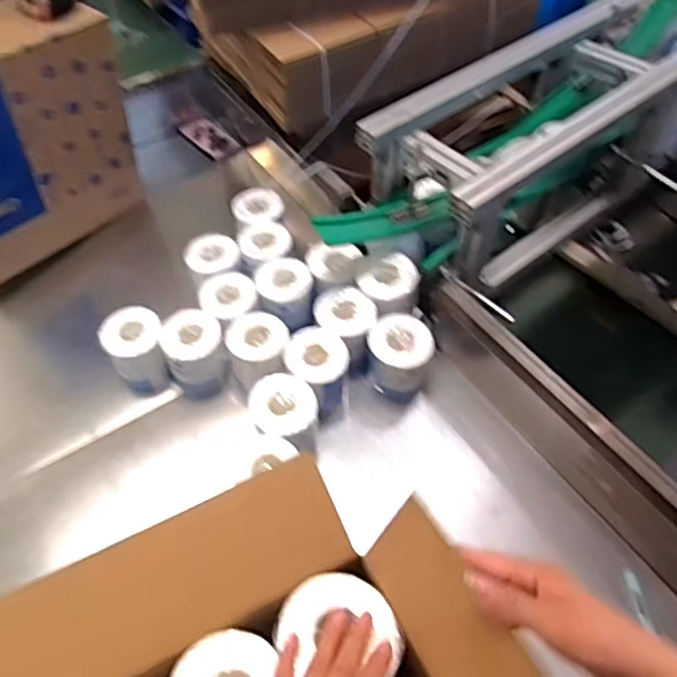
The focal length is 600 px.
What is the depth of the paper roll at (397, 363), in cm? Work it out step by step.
Opposite edges: (400, 313), (400, 403)
Real span ≈ 15.0 cm
Span in pixels = 403 - 313 = 90 px
Distance from the camera = focal length × real span / span in pixels = 600 × 15.0 / 90 = 100.0 cm
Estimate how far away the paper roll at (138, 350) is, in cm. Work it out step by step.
Opposite edges: (138, 305), (138, 394)
Real span ≈ 15.3 cm
Span in pixels = 394 - 305 = 89 px
Distance from the camera = focal length × real span / span in pixels = 600 × 15.3 / 89 = 103.1 cm
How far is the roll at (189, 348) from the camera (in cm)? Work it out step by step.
Opposite edges: (195, 308), (195, 399)
Real span ≈ 15.8 cm
Span in pixels = 399 - 308 = 91 px
Distance from the camera = focal length × real span / span in pixels = 600 × 15.8 / 91 = 104.2 cm
